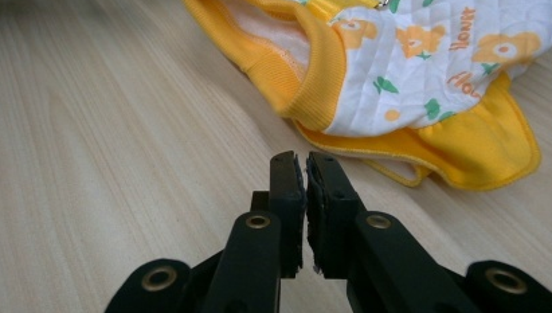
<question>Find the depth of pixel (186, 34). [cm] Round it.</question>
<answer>21 cm</answer>
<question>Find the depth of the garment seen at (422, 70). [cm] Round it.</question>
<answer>15 cm</answer>
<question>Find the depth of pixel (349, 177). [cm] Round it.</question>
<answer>15 cm</answer>
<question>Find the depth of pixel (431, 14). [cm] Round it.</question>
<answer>17 cm</answer>
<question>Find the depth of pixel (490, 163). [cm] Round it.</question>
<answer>13 cm</answer>
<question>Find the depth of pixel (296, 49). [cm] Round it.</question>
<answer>16 cm</answer>
